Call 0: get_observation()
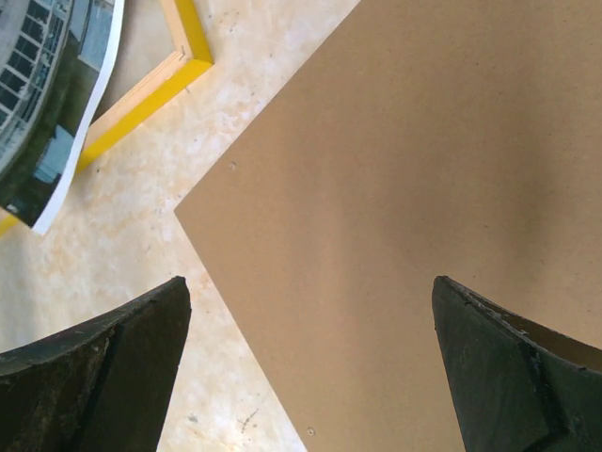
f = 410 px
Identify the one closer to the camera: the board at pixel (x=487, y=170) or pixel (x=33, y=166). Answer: the board at pixel (x=487, y=170)
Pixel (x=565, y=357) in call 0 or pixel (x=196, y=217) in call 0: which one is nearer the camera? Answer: pixel (x=565, y=357) in call 0
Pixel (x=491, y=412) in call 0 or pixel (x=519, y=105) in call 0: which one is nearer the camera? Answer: pixel (x=491, y=412) in call 0
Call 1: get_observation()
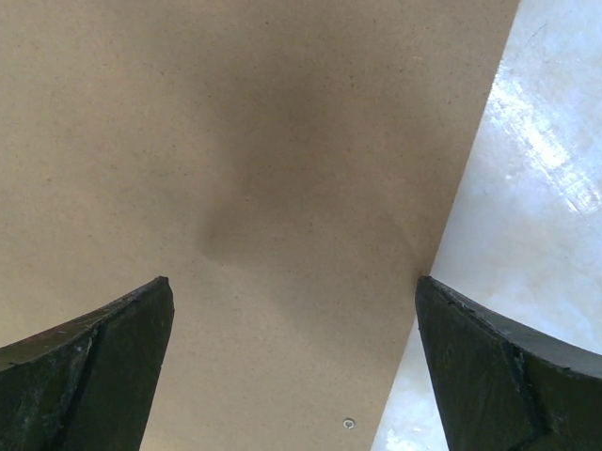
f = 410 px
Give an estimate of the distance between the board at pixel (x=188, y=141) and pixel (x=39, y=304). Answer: around 117mm
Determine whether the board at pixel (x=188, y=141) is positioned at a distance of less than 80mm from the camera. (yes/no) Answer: no
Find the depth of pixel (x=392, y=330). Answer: around 163mm
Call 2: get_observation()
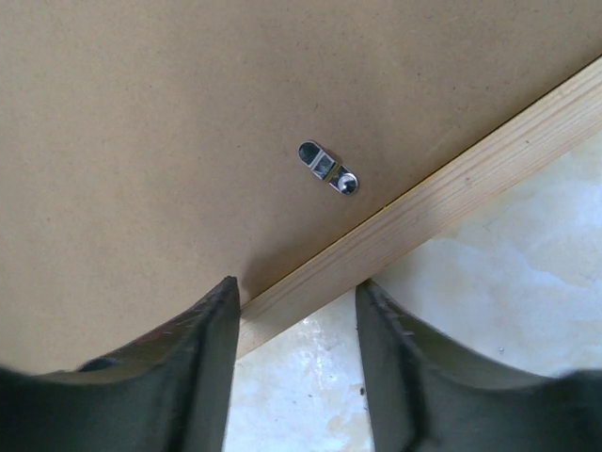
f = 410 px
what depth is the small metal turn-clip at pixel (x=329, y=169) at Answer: around 139mm
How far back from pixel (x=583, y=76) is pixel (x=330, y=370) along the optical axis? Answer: around 52mm
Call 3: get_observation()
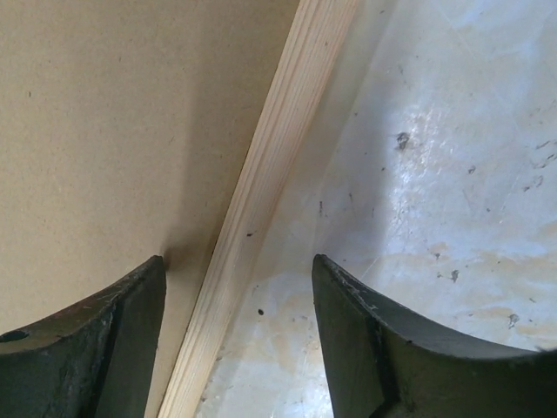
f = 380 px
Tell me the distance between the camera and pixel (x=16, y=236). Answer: around 160mm
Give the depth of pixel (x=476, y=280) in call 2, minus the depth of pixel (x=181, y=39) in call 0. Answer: -165mm
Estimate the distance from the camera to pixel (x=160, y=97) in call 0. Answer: around 329mm
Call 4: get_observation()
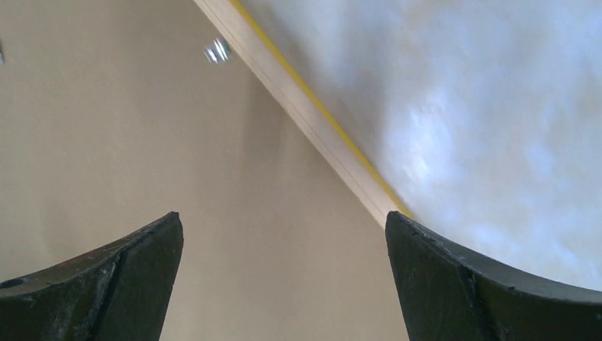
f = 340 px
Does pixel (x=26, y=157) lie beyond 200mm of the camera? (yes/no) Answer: yes
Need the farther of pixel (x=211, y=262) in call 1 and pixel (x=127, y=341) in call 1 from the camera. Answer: pixel (x=211, y=262) in call 1
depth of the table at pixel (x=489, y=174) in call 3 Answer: around 133mm
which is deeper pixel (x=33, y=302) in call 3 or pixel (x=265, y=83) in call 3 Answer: pixel (x=33, y=302) in call 3
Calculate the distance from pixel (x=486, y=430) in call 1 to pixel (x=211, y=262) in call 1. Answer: around 116mm
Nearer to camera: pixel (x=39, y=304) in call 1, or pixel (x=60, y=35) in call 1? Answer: pixel (x=60, y=35) in call 1
